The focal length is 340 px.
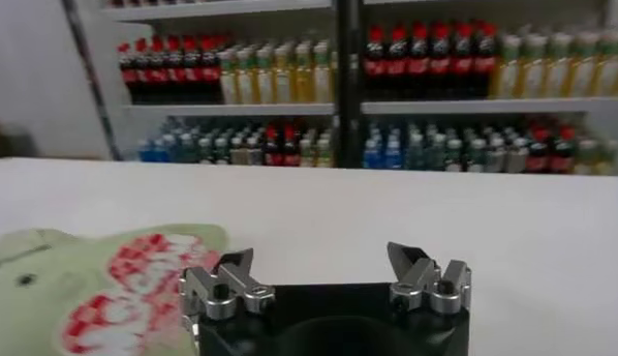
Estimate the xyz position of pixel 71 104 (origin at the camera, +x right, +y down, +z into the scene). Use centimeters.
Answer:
(-154.4, -48.1, 223.7)

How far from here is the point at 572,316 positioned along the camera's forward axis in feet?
0.99

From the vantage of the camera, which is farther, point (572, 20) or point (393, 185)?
point (572, 20)

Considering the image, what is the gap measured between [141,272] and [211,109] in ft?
3.53

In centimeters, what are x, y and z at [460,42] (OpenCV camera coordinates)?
(50.4, -44.8, 112.8)

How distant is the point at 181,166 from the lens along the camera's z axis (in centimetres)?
63.4

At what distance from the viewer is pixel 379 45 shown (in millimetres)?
1171

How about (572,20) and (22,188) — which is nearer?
(22,188)

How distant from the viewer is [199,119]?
1.64m

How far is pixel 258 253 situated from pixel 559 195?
42.5 cm

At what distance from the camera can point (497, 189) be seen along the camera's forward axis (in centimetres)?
49.7

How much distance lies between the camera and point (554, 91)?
1.11 m

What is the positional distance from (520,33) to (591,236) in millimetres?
1045

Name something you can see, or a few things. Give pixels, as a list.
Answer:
- shirt (102,292)

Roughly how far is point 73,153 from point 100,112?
1.32m

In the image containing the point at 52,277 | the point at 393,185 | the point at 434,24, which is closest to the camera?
the point at 52,277

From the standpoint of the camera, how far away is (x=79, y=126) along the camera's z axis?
90.81 inches

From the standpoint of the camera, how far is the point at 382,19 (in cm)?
137.1
